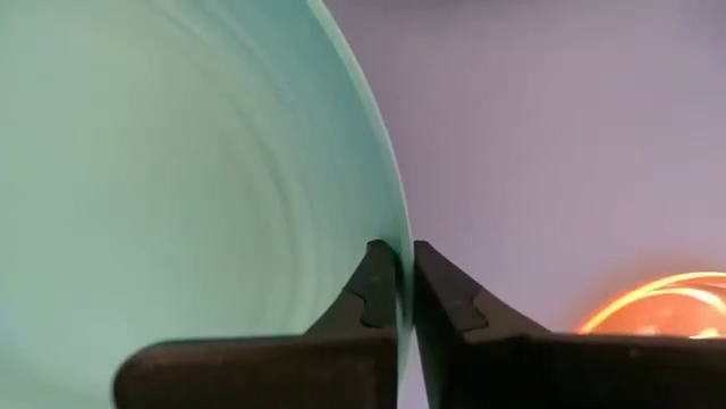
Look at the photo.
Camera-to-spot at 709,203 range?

0.20 m

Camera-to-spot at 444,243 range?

0.18 m

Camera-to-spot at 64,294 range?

0.15 m

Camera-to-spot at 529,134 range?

0.18 m

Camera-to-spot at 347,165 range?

0.13 m

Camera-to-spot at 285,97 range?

0.13 m

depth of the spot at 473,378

0.06 m

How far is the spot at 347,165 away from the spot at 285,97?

0.03 m

